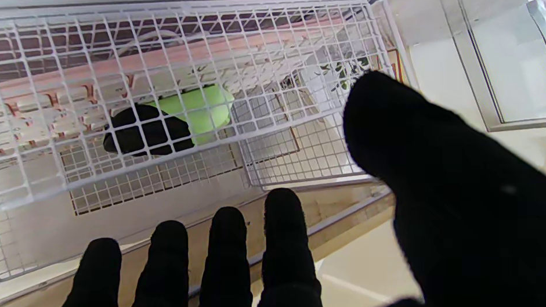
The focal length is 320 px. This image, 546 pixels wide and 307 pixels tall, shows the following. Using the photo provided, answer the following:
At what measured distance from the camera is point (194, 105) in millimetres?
223

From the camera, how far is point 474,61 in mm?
773

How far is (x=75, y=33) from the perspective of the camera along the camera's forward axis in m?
0.151

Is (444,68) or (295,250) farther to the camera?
(444,68)

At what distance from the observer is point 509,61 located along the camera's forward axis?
76.6cm

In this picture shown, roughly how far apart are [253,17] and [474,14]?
57.0cm

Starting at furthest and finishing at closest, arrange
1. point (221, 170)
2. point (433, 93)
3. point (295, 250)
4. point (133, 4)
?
point (433, 93), point (221, 170), point (133, 4), point (295, 250)

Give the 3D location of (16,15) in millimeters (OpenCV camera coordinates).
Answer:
(-109, -59, 120)

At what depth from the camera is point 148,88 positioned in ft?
0.636

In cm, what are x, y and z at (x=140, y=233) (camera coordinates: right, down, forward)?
(-16.2, 9.7, 36.6)

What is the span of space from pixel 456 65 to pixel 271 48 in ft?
2.249

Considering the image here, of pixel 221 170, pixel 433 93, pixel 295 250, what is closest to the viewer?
pixel 295 250

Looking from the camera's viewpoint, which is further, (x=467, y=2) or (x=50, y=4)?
(x=467, y=2)

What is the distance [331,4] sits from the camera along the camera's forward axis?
9.35 inches

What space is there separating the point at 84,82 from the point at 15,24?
0.042m

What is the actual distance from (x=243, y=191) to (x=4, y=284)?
295 millimetres

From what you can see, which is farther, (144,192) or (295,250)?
(144,192)

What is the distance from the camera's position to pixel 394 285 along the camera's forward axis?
1.758ft

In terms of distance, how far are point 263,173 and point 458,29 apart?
1.788 ft

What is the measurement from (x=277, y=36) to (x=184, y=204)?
0.848 ft

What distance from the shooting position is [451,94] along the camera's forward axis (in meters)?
0.771

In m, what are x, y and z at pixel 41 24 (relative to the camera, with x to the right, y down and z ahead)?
(-0.105, -0.059, 0.130)

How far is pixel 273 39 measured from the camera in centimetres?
22.7
